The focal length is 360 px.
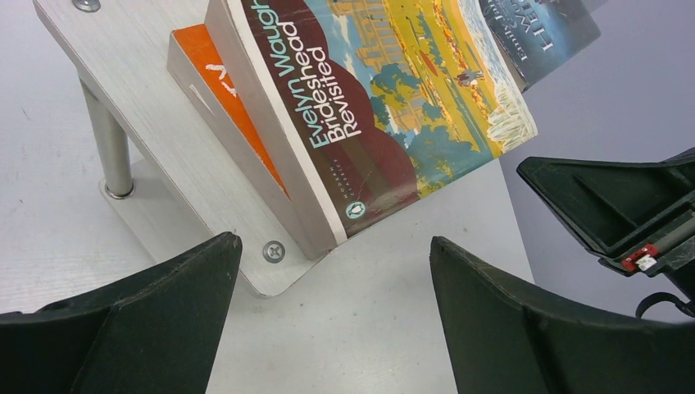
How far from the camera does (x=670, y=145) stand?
2.074 ft

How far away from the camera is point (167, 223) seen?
0.43 m

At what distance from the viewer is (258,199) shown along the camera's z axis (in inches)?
7.46

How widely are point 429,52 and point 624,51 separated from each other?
0.71 metres

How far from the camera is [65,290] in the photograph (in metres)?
0.41

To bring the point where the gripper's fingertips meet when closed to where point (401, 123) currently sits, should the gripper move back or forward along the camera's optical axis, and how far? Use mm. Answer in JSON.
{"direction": "forward", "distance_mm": 43}

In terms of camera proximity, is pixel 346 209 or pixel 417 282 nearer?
pixel 346 209

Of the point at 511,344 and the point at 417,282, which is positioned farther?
the point at 417,282

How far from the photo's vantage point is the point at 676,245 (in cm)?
20.3

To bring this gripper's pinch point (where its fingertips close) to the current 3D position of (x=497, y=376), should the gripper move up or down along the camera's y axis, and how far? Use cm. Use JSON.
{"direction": "down", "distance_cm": 2.4}

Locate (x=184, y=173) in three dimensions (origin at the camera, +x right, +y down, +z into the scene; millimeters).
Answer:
(-80, -14, 177)

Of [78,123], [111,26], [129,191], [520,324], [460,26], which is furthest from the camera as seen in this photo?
[78,123]

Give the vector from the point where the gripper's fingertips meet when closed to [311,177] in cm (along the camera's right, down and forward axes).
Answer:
(-1.0, -2.7, 0.6)

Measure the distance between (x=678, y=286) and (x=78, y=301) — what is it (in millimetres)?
309

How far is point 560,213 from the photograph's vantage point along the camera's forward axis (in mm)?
243

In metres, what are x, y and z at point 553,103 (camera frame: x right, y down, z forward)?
(0.482, -0.226, 0.813)

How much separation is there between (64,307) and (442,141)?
0.603ft

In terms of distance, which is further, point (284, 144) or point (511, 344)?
point (284, 144)

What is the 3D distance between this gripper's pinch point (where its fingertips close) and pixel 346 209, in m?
0.02

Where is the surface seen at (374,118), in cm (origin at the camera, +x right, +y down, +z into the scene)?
(1.5, -4.3, 18.3)

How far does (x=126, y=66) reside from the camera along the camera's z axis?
17.8cm

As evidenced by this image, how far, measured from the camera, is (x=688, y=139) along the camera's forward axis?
2.012 feet

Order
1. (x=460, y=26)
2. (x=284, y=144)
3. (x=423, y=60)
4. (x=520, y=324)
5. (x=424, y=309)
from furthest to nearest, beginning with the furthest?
(x=424, y=309) → (x=460, y=26) → (x=423, y=60) → (x=284, y=144) → (x=520, y=324)

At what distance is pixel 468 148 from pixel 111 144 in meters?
0.29

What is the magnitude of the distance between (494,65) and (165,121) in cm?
22.2

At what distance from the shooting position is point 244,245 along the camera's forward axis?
0.18 meters

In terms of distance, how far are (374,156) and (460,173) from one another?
60mm
